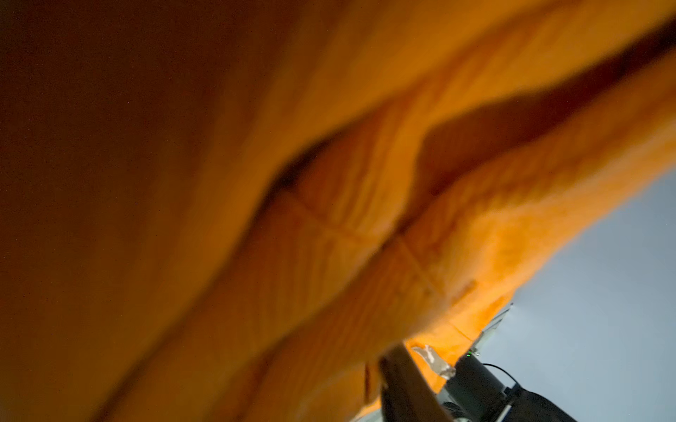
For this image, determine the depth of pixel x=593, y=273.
Along the camera's viewing axis, pixel x=593, y=273 is 460mm out.

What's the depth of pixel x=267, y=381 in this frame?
The camera is separated from pixel x=267, y=381 by 71mm.

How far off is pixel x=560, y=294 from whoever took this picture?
The range from the camera to pixel x=560, y=294 is 490mm.

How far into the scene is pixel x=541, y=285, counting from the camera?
The camera's distance to pixel x=541, y=285 comes out to 511mm.

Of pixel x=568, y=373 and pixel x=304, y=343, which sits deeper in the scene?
Between pixel x=304, y=343 and pixel x=568, y=373, the one that lies farther from the camera is pixel x=568, y=373.

